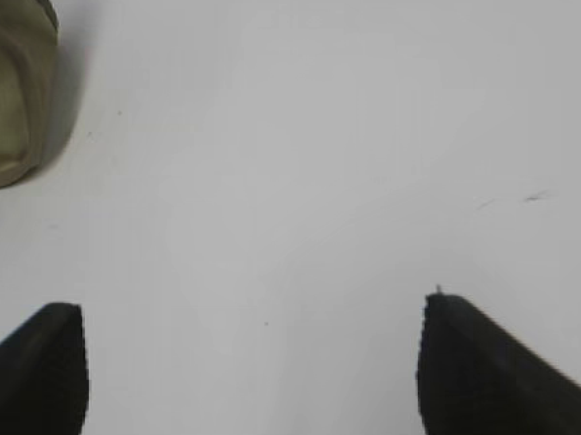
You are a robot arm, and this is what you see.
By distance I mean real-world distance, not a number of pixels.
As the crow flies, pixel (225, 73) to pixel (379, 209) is 0.16 m.
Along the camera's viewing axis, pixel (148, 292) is 0.38 m out.
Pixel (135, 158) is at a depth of 0.44 m.
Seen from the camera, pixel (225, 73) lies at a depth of 0.47 m.
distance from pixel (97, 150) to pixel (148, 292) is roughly 0.12 m
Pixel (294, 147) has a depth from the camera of 0.43 m.
